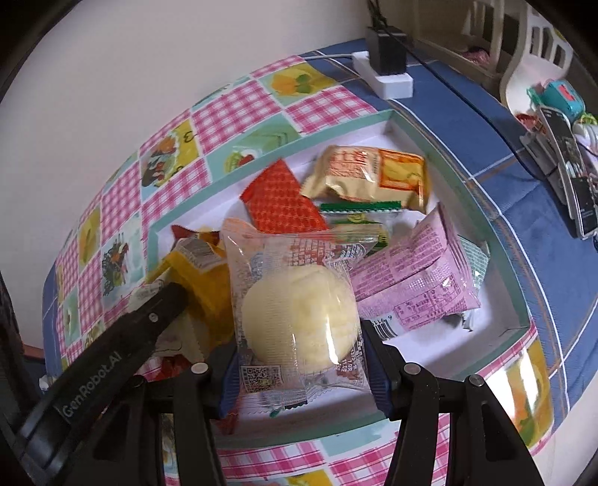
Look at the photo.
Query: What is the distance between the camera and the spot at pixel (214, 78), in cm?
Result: about 28.5 centimetres
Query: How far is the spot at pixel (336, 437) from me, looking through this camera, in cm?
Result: about 13.9 centimetres
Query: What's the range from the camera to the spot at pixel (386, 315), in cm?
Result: about 12.6 centimetres
